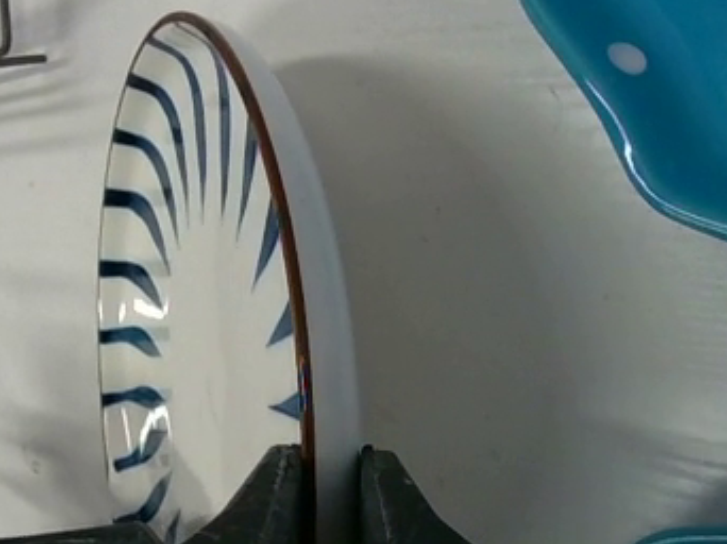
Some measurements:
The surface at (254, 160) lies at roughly 214 mm from the camera.
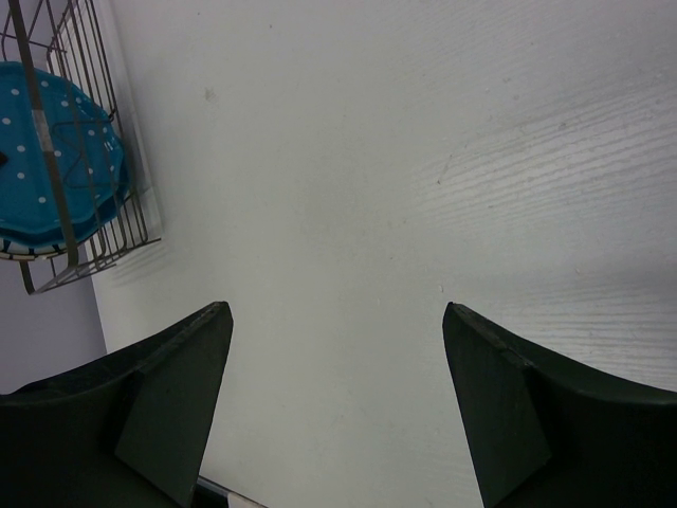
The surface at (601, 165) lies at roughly 198 mm from the camera.
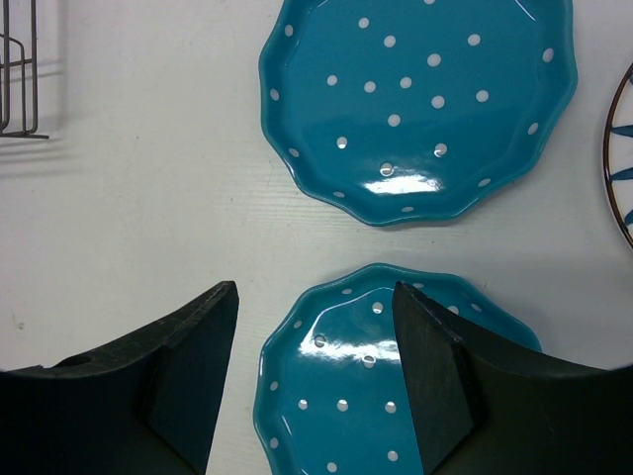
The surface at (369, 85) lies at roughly 264 mm from the camera.
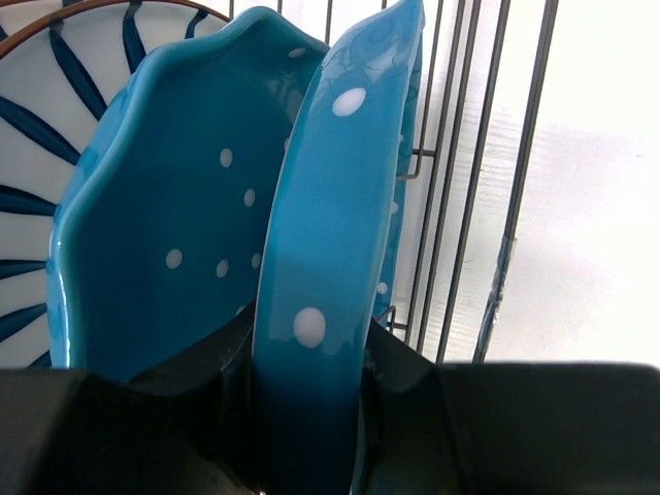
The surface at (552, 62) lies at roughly 225 mm from the camera.
